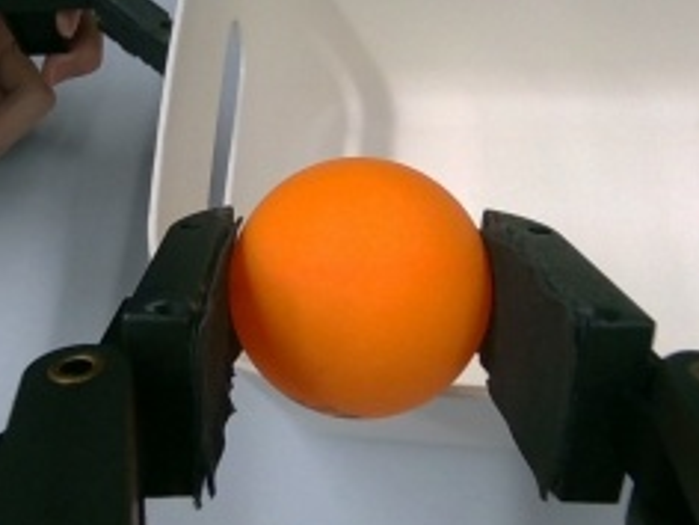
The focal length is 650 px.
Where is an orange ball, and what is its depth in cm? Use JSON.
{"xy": [359, 292], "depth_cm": 8.2}
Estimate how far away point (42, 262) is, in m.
0.31
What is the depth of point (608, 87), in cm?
30.9
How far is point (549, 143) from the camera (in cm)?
30.9
